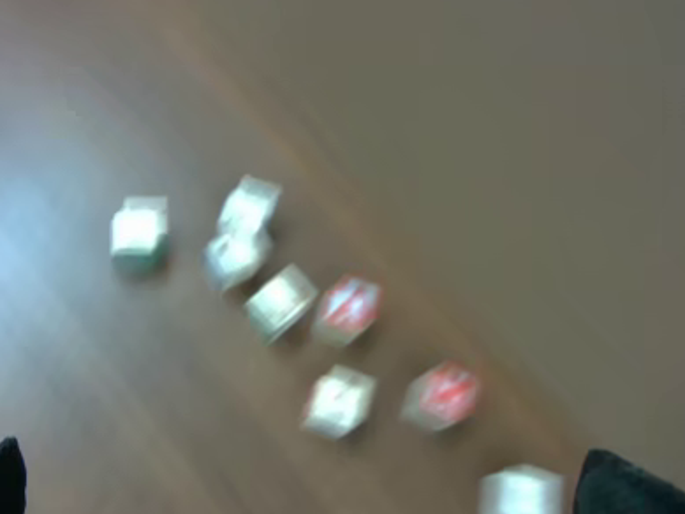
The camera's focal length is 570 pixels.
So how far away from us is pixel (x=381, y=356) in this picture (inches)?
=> Somewhere near 17.2in.
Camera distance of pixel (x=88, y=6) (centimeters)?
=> 50.6cm or so.
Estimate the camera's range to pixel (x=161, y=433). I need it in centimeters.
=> 36.4cm, roughly.
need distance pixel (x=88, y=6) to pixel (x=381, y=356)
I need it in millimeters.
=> Approximately 406mm.
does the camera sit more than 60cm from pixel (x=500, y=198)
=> no
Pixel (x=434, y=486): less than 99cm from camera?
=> yes
